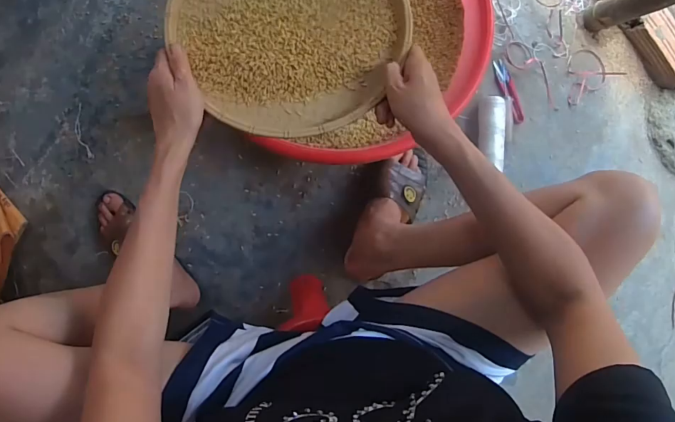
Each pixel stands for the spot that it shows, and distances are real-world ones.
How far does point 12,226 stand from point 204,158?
1.256ft

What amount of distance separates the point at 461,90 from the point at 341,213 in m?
0.267

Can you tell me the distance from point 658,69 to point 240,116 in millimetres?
868

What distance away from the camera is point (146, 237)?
384mm

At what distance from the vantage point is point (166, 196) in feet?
1.305

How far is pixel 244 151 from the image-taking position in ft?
2.207

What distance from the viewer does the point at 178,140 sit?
0.393 meters

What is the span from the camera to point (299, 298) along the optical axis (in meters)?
0.658

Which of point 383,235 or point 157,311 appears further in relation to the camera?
point 383,235

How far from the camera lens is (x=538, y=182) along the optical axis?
29.34 inches

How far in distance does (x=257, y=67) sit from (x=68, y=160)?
0.439 metres

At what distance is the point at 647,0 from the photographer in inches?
21.26

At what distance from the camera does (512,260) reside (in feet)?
1.323

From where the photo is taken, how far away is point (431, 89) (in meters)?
0.403

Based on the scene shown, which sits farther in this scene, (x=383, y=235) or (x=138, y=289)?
(x=383, y=235)

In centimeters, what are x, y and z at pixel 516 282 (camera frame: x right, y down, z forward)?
(17.9, 7.7, 41.3)

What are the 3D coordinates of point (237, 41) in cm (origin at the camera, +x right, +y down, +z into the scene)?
(-10.6, -17.7, 42.9)

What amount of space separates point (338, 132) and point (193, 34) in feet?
0.806

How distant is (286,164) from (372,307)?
277 mm

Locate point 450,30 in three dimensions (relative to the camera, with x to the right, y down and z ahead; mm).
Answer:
(182, -278, 631)
